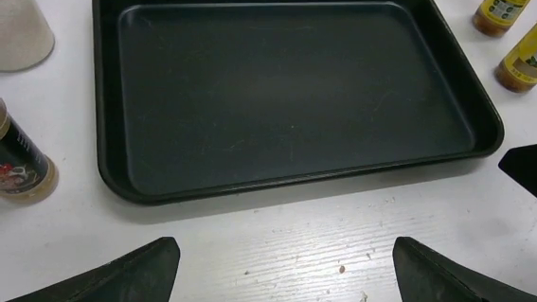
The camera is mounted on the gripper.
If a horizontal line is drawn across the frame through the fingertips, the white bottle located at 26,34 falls above it.
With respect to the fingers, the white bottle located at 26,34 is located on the left.
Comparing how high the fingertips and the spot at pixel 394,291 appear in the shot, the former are higher.
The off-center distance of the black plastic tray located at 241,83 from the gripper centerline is 45 mm left.
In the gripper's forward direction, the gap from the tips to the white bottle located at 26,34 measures 201 mm.
